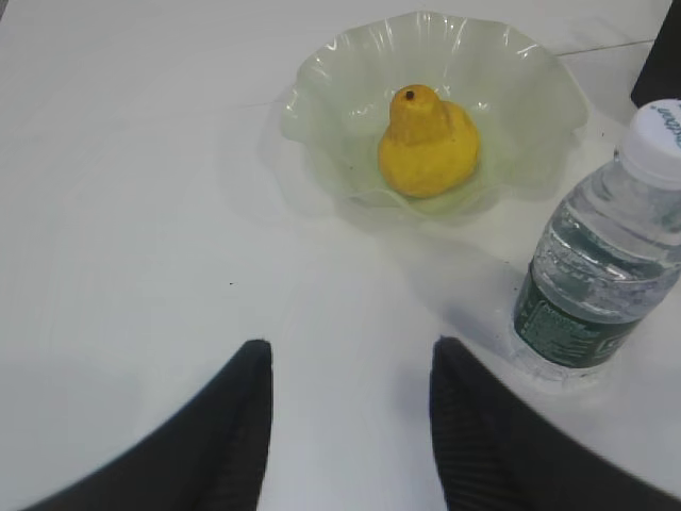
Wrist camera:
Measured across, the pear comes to 68 mm.
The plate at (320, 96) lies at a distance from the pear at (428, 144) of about 117 mm.
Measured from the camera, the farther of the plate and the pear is the plate.
